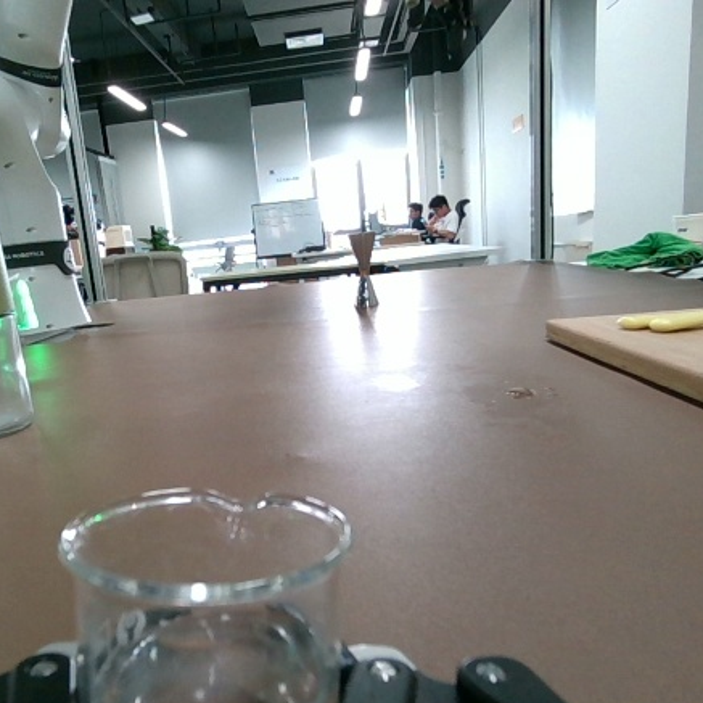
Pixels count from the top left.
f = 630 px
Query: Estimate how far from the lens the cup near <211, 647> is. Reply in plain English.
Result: Around 5.3 in.
